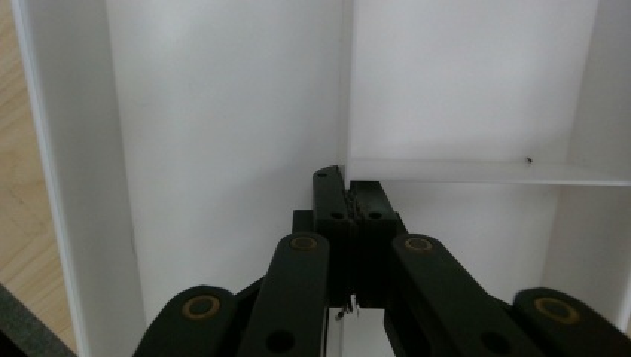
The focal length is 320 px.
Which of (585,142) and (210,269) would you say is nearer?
(585,142)

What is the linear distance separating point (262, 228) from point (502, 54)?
107 millimetres

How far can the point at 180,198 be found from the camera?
13.1 cm

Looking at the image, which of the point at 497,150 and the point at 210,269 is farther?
the point at 210,269

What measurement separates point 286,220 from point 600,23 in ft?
0.367

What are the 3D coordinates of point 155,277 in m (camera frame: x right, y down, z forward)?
(-0.064, 0.039, 0.128)

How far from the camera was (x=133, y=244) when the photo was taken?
0.122 metres

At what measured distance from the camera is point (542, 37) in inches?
4.48

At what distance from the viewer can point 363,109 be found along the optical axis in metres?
0.117

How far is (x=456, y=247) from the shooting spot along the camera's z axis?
0.118m

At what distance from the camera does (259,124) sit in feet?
0.404

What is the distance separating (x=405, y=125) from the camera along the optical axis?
12.2 centimetres

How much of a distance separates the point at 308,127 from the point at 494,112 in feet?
0.229

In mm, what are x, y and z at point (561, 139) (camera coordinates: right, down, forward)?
(79, -13, 102)

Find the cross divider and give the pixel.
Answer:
(476,173)

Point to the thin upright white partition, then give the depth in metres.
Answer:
(344, 82), 0.096 metres

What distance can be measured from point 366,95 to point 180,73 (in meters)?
0.069

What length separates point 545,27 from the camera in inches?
4.45
